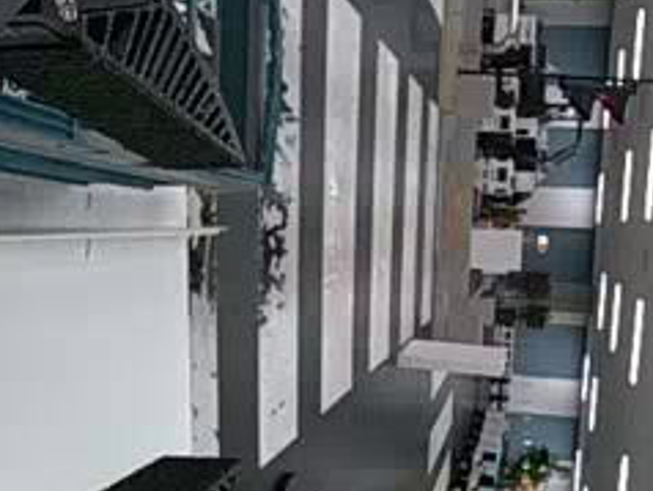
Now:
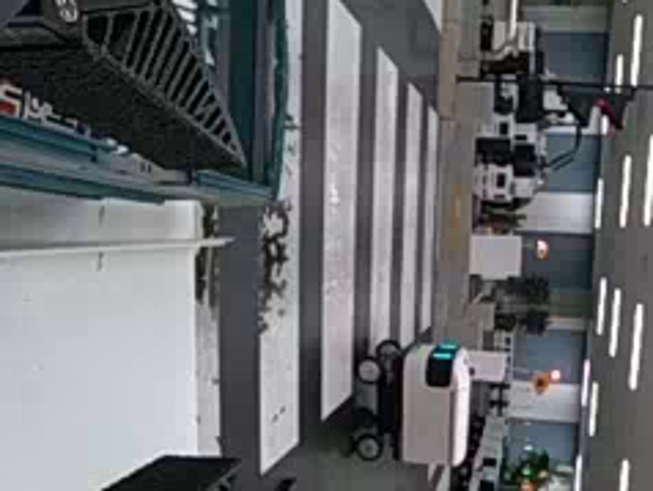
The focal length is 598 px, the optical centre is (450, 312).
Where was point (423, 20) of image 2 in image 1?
[424, 11]
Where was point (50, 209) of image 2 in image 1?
[40, 194]
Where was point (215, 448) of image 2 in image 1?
[213, 442]
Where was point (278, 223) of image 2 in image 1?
[277, 216]
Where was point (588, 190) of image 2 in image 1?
[589, 185]
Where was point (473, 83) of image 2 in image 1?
[474, 77]
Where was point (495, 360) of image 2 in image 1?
[495, 355]
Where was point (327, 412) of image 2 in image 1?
[326, 407]
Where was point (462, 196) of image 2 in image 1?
[463, 190]
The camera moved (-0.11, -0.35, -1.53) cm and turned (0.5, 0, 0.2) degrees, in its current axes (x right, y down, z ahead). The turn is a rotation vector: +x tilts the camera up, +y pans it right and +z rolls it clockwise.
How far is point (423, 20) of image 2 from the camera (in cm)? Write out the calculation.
Same point in image 1: (424, 11)
Lens distortion: small
Without the rotation = (424, 11) rotated by (-0.5, 0, -0.2) degrees = (423, 18)
Parallax in y = 18 - 20 = -2 px, too small to triangulate
Depth ≈ 525.1 cm
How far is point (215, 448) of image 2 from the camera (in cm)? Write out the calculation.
Same point in image 1: (213, 442)
Lens distortion: small
Without the rotation = (213, 442) rotated by (-0.5, 0, -0.2) degrees = (213, 448)
Parallax in x = 213 - 215 = -2 px, too small to triangulate
Depth ≈ 215.3 cm
